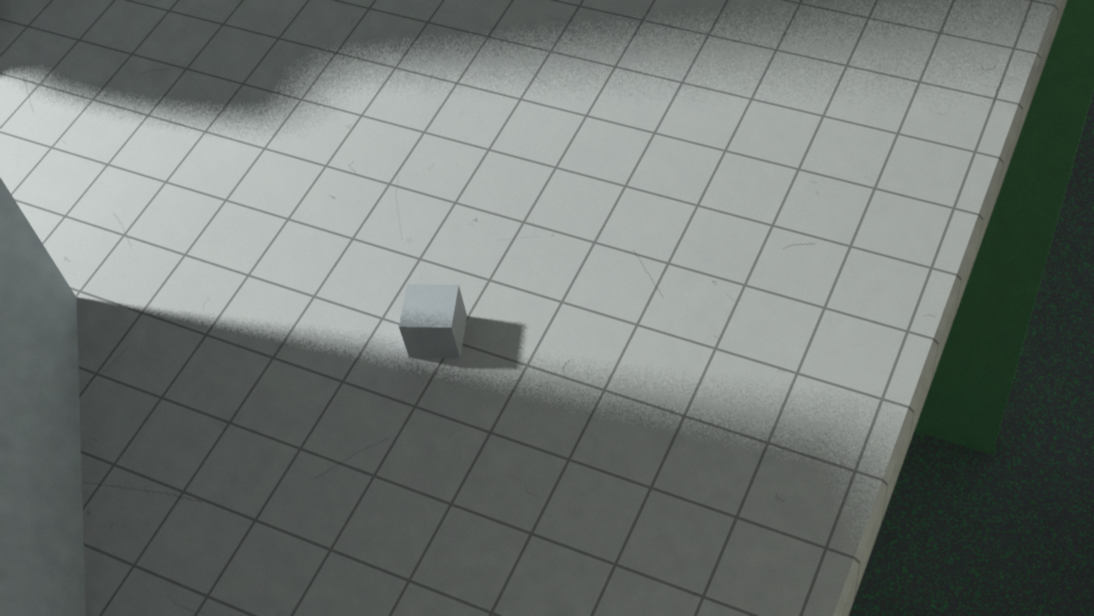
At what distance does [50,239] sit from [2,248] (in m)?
0.092

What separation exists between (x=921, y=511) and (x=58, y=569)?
1187 millimetres

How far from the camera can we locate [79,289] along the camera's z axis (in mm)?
534

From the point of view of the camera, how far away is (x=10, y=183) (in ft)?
1.882

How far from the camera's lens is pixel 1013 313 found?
1313 millimetres

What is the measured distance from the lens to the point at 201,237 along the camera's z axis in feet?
1.783

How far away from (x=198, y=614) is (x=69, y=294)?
146 millimetres

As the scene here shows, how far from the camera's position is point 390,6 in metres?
0.613

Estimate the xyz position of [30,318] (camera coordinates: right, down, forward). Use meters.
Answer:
(-0.175, 0.004, 0.472)

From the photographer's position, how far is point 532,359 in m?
0.491

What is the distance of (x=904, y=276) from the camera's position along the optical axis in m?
0.494

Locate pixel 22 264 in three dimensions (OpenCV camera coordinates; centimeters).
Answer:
(-18.0, -1.5, 47.7)

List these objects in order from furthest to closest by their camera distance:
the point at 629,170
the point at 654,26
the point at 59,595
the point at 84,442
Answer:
the point at 654,26 > the point at 629,170 > the point at 84,442 > the point at 59,595

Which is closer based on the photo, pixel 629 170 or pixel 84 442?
pixel 84 442

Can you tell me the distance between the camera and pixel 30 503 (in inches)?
16.77

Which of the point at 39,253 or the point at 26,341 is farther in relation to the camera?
the point at 39,253

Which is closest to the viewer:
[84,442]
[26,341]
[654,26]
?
[26,341]

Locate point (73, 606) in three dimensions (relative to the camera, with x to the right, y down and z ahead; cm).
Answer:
(-15.0, 9.4, 44.0)

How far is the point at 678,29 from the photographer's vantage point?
0.583 m

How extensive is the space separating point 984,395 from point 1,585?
1207 mm

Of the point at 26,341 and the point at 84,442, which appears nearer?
the point at 26,341

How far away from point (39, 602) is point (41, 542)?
0.071ft

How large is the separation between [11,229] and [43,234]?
8.1cm
